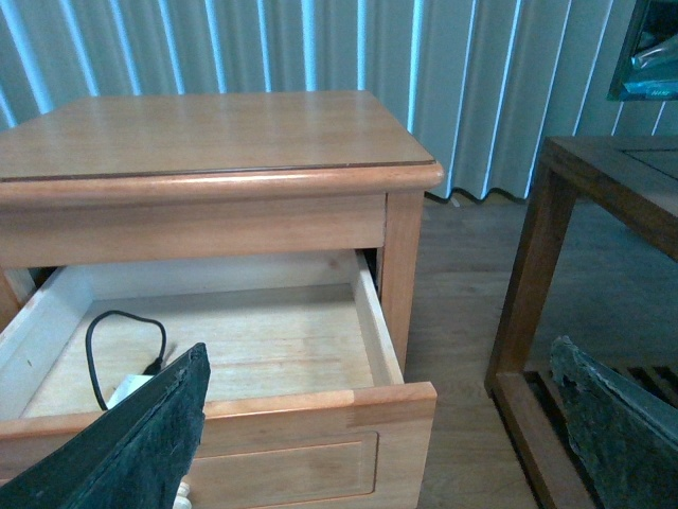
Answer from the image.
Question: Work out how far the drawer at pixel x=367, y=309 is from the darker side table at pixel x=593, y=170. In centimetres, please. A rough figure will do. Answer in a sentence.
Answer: My estimate is 29 cm.

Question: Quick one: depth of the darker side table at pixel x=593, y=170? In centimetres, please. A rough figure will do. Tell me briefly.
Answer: Somewhere near 45 cm.

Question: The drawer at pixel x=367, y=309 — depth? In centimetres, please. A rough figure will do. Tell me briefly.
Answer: Roughly 43 cm from the viewpoint.

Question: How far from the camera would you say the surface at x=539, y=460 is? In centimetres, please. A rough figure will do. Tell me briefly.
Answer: Depth: 60 cm.

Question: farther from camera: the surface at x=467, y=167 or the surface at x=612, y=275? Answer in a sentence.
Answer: The surface at x=467, y=167 is farther.

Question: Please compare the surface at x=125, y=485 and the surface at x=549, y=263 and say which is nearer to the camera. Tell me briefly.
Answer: Should be the surface at x=125, y=485.

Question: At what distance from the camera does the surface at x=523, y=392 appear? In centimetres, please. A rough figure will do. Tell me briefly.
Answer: Roughly 70 cm from the viewpoint.

